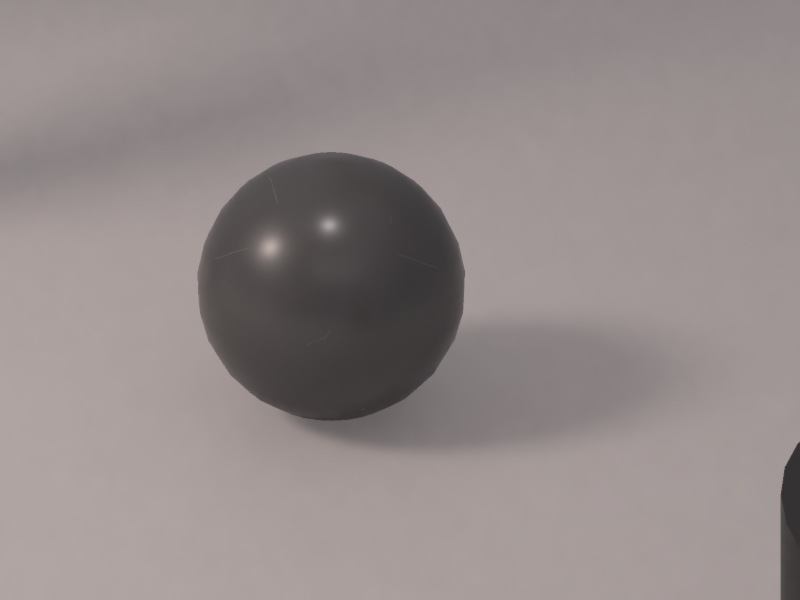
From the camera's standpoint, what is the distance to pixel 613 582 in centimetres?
36.9

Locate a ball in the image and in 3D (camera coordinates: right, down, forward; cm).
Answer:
(331, 286), at (-1.6, -0.3, 39.3)

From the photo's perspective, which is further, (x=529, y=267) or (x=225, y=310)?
(x=529, y=267)

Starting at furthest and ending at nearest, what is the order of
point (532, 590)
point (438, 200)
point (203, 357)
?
point (438, 200), point (203, 357), point (532, 590)

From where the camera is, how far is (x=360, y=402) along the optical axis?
41.0 cm

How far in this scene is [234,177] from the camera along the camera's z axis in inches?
23.24

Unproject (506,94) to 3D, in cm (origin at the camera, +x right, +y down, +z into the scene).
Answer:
(4.2, -8.2, 68.0)

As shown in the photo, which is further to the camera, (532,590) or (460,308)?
(460,308)

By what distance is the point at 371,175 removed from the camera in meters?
0.409

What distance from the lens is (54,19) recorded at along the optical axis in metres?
0.769

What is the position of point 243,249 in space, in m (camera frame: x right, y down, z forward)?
(-0.037, -0.012, 0.401)

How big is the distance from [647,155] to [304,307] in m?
0.256

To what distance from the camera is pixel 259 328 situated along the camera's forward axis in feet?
1.310

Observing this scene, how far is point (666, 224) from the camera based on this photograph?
21.95 inches

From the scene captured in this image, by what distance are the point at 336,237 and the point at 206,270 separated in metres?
0.037

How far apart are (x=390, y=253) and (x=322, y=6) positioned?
42.0cm

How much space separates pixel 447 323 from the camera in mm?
413

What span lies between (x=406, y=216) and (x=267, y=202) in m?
0.033
